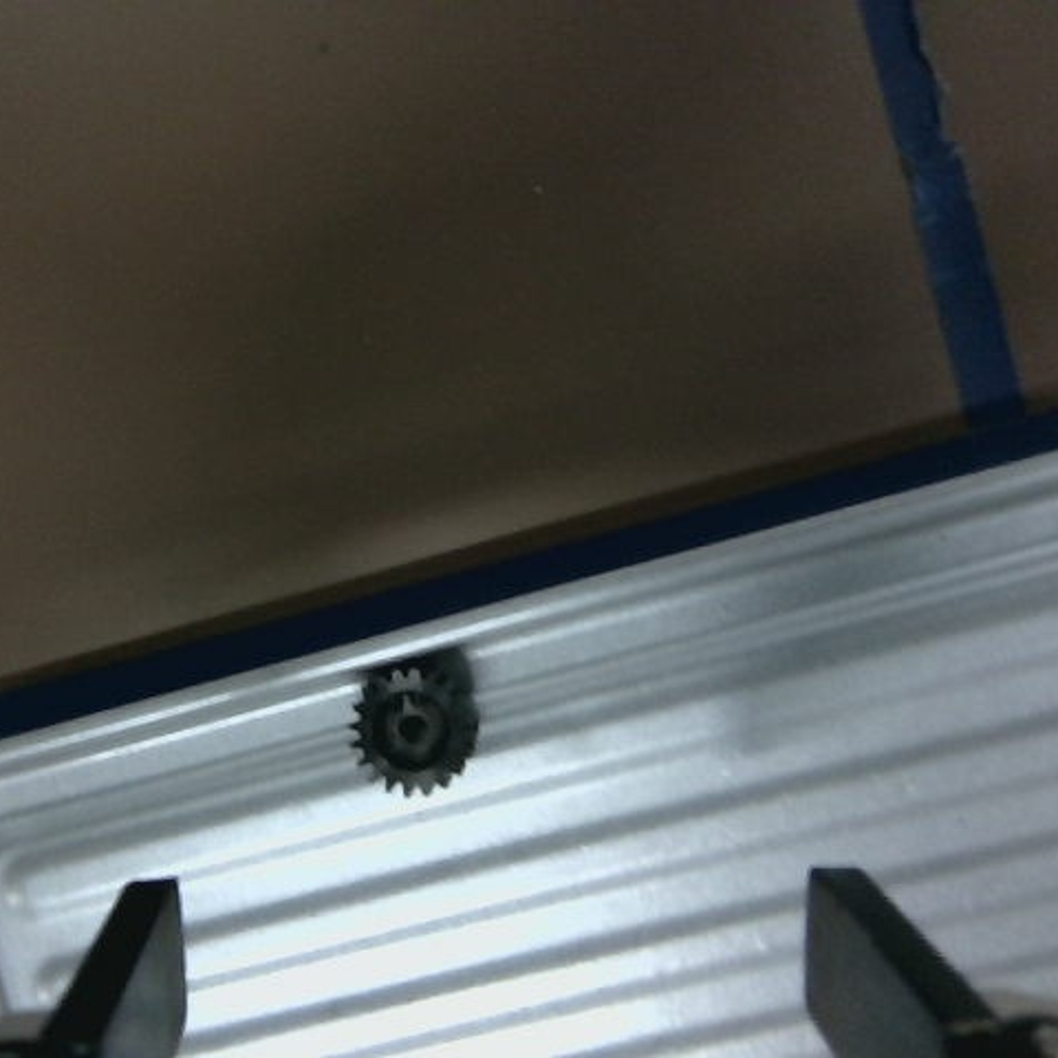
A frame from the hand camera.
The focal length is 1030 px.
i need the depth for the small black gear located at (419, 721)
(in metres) That's 0.175 metres.
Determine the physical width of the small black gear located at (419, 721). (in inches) I'd put it at 0.8 inches.
